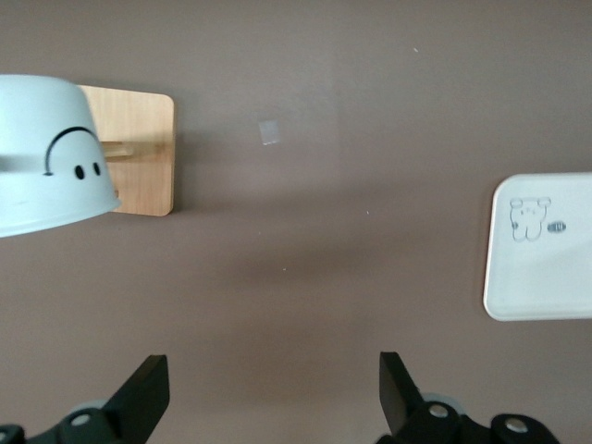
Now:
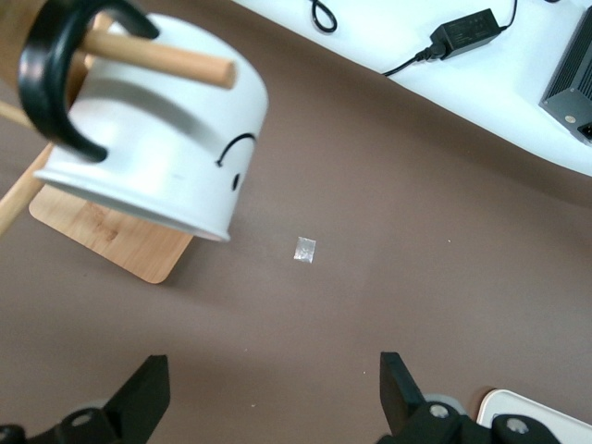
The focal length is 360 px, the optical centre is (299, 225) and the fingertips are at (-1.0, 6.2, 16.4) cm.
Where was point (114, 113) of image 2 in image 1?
out of view
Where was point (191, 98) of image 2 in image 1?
out of view
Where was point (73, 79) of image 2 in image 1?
out of view
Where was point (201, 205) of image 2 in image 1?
[53, 210]
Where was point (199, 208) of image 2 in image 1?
[53, 213]
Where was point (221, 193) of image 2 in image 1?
[69, 190]
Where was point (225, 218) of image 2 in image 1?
[91, 201]
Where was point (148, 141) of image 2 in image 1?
out of view
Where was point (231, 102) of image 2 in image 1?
[18, 124]
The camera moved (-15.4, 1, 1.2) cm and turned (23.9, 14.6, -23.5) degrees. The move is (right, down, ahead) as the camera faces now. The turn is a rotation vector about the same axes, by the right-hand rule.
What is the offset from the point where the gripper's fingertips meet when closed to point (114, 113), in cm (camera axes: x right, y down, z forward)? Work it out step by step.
Match in image 1: out of view, so can't triangulate
Depth ≈ 14.7 cm
Right of the camera = (x − centre x) × depth / focal length = (114 − 299) × 14.7 / 360 = -7.6 cm
Down from the camera = (y − centre y) × depth / focal length = (113 − 225) × 14.7 / 360 = -4.6 cm
From the fingertips = (right, down, depth) − fingertips = (-7.6, -4.6, 14.7) − (-1.0, 6.2, 16.4) = (-6.6, -10.8, -1.7) cm
Is that point where the fingertips would close? no
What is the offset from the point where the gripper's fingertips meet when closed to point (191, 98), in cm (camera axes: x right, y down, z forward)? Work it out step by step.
Match in image 1: out of view, so can't triangulate
Depth ≈ 15.7 cm
Right of the camera = (x − centre x) × depth / focal length = (191 − 299) × 15.7 / 360 = -4.7 cm
Down from the camera = (y − centre y) × depth / focal length = (98 − 225) × 15.7 / 360 = -5.5 cm
From the fingertips = (right, down, depth) − fingertips = (-4.7, -5.5, 15.7) − (-1.0, 6.2, 16.4) = (-3.7, -11.7, -0.7) cm
Is that point where the fingertips would close? no
